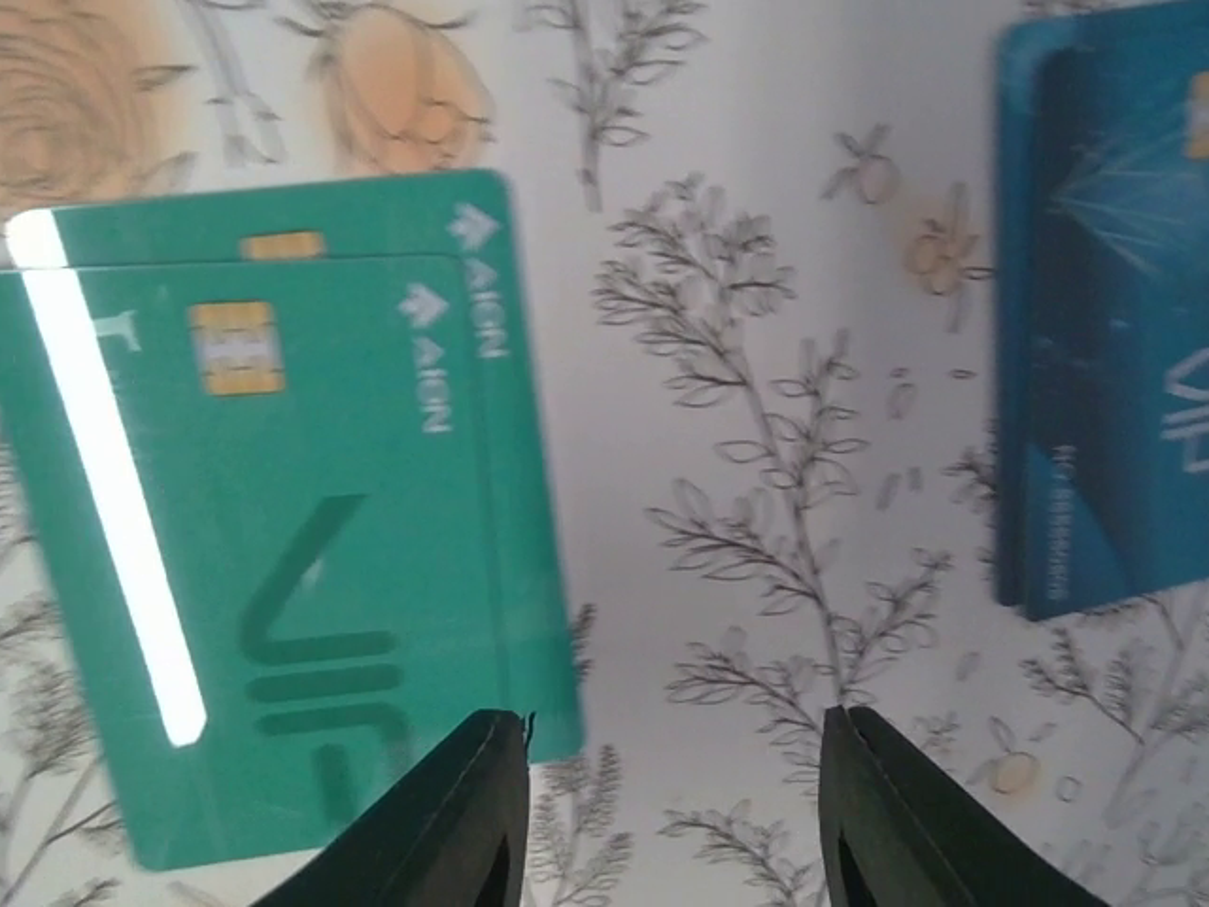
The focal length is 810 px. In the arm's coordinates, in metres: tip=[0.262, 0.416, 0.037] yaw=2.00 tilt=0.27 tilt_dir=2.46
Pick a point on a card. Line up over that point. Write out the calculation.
Card: at (1206, 123)
Where the gripper would land: (640, 633)
Gap right in the image ≈ 0.080 m
Gap up in the image ≈ 0.069 m
Image right, in the arm's axes = (cos(yaw), sin(yaw)) = (cos(2.00), sin(2.00)) = (-0.416, 0.909)
Image up, in the arm's axes = (-sin(yaw), cos(yaw)) = (-0.909, -0.416)
Move = gap right * image right + gap up * image up = 0.080 * (-0.416, 0.909) + 0.069 * (-0.909, -0.416) = (-0.096, 0.044) m
New position = tip + move = (0.262, 0.416) + (-0.096, 0.044) = (0.166, 0.460) m
Length of the move = sqrt((-0.096)^2 + 0.044^2) = 0.106 m
Lined up to begin with (within 0.02 m)? 0.106 >= 0.02, so no
